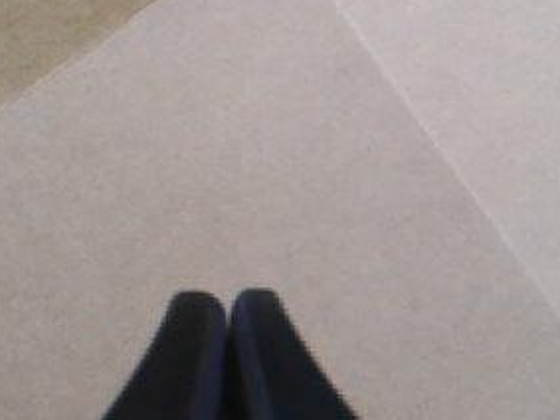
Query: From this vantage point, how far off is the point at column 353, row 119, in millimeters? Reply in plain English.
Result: From the viewpoint of this photo, the point at column 353, row 119 is 314 millimeters away.
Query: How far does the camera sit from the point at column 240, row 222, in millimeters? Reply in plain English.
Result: In this image, the depth of the point at column 240, row 222 is roughly 315 millimeters.
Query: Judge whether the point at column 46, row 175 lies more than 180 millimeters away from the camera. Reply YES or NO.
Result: YES
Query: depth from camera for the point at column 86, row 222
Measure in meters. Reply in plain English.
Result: From the lens, the point at column 86, row 222 is about 0.310 meters away.
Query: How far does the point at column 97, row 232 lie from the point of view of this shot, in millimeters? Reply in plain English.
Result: The estimated depth of the point at column 97, row 232 from the camera is 311 millimeters.
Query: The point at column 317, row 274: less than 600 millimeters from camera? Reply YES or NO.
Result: YES
